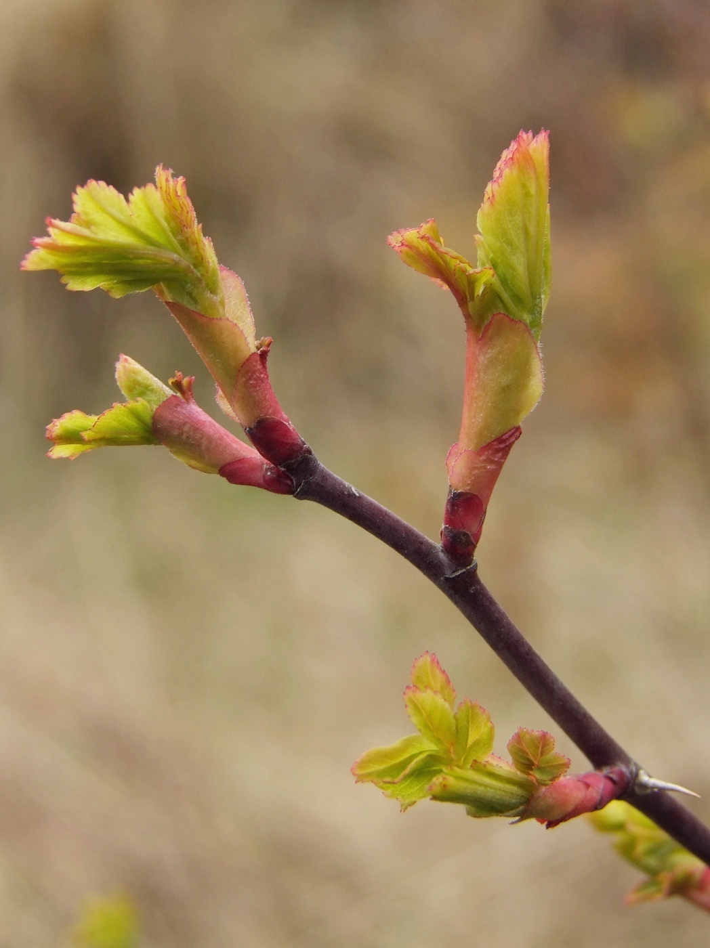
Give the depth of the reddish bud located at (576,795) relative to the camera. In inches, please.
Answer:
2.8 inches.
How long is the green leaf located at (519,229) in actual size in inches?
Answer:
0.5 inches.
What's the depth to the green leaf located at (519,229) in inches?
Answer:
2.6 inches.
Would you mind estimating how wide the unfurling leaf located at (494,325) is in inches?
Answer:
0.4 inches.
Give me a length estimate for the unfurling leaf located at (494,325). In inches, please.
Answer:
1.0 inches.
